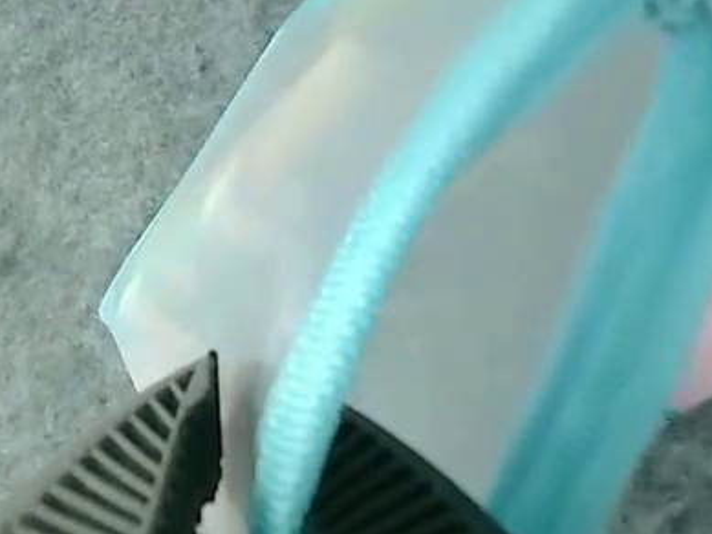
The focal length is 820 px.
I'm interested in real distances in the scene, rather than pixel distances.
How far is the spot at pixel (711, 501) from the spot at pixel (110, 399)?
7.0 inches
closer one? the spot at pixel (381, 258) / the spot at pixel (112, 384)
the spot at pixel (381, 258)
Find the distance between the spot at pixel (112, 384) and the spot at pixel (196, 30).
4.9 inches
